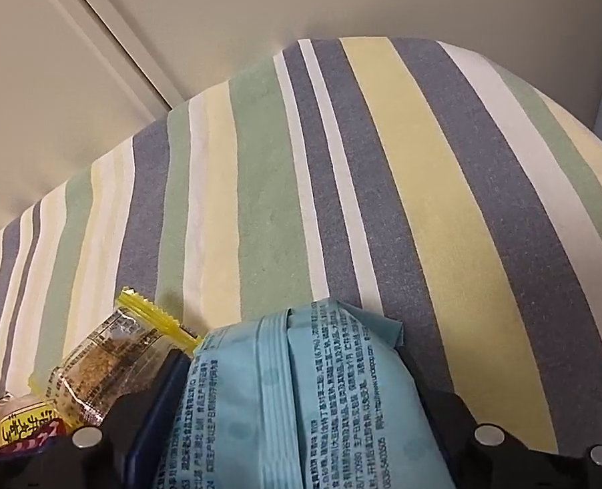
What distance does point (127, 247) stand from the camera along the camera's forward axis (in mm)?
226

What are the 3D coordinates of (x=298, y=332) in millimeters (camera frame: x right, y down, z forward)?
(-1, 24, 112)

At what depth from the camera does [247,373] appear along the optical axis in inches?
4.04

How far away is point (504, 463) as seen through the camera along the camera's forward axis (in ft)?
0.217

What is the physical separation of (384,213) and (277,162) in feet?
0.227

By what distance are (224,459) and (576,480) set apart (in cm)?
7.7

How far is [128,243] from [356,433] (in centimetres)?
18.8

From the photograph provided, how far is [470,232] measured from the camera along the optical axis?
0.493 feet

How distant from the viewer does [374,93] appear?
0.211m

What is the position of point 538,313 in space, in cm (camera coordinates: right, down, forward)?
(8.2, 2.3, 12.3)

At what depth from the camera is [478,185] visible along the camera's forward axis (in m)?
0.159

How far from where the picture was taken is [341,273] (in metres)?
0.165

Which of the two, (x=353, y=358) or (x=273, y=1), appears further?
(x=273, y=1)

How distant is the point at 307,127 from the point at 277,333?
5.35 inches

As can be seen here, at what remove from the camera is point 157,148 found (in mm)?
259

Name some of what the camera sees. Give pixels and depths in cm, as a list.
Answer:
- light blue snack packet (310,451): 8.3 cm

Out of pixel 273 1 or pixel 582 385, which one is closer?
pixel 582 385

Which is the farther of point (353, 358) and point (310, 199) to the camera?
point (310, 199)
